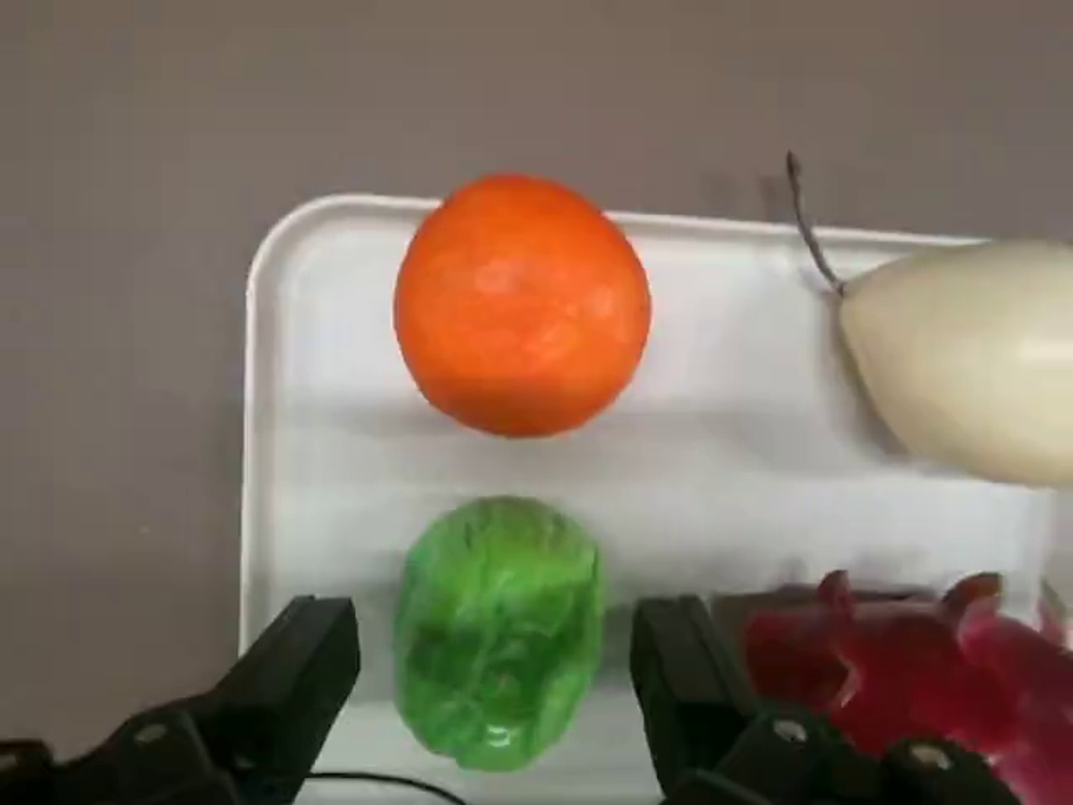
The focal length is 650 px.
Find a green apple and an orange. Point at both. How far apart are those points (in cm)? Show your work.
Green apple: pixel (500, 631), depth ≈ 16.7 cm
Orange: pixel (522, 304), depth ≈ 15.9 cm
Offset across the image ≈ 8.3 cm
Depth offset = 16.7 − 15.9 = 0.8 cm
Straight-line distance = √(offset across the image² + depth offset²) = √(8.3² + 0.8²) = 8.3 cm
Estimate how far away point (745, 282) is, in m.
0.236
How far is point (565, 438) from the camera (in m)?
0.233
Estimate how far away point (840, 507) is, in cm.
24.5
